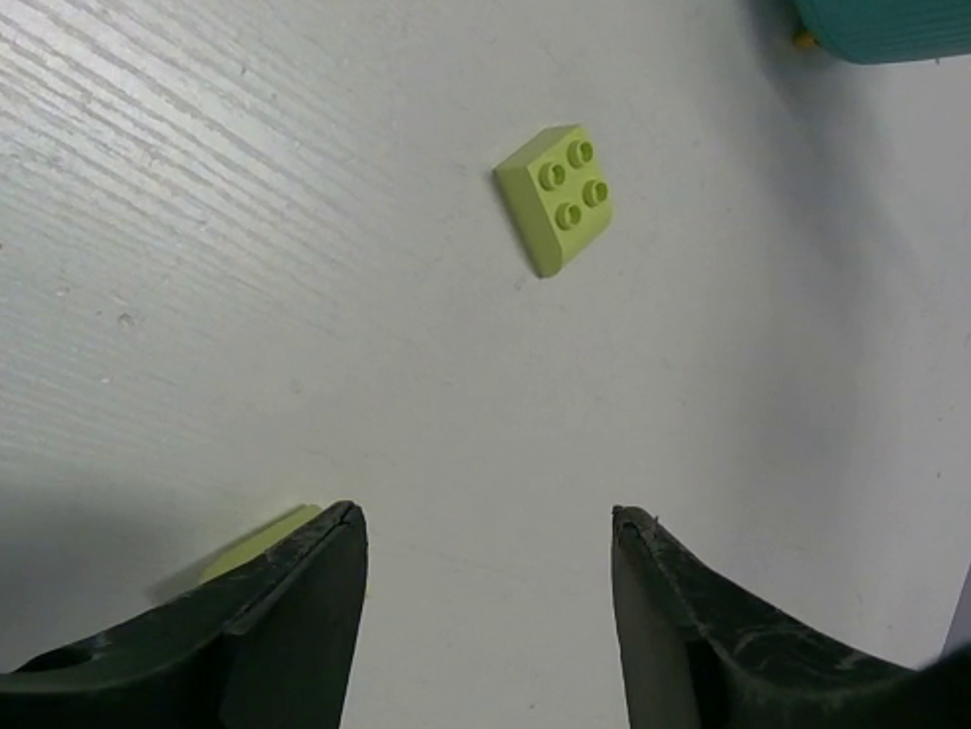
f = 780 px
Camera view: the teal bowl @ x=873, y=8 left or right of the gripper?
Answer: Right.
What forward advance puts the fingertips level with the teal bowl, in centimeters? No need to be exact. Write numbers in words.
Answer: Twenty-seven centimetres.
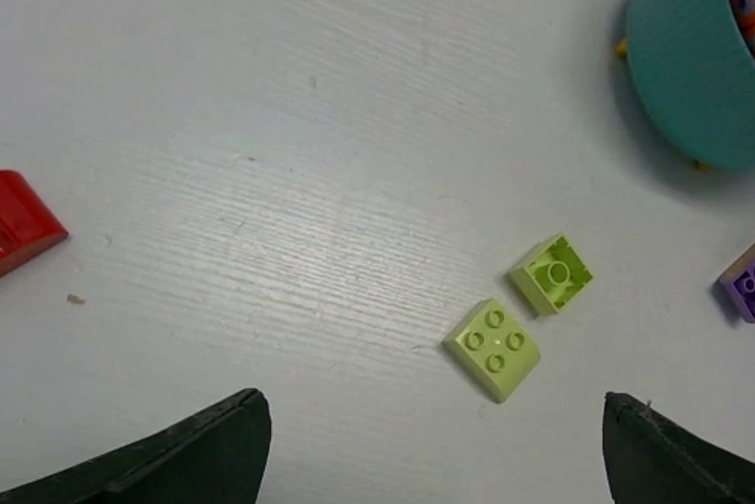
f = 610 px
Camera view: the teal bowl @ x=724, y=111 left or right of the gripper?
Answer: Right.
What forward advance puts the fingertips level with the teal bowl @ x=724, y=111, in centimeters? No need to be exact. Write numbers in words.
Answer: Twenty-one centimetres.
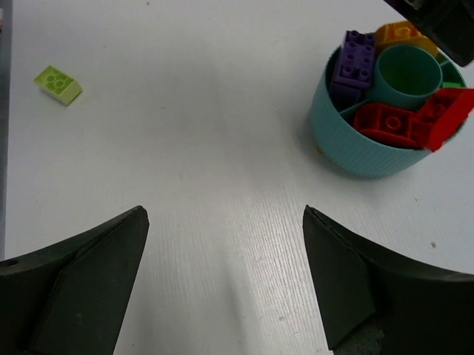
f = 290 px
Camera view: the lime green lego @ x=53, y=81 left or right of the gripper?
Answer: Left.
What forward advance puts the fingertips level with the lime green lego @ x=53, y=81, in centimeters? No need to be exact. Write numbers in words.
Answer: Twenty-six centimetres.
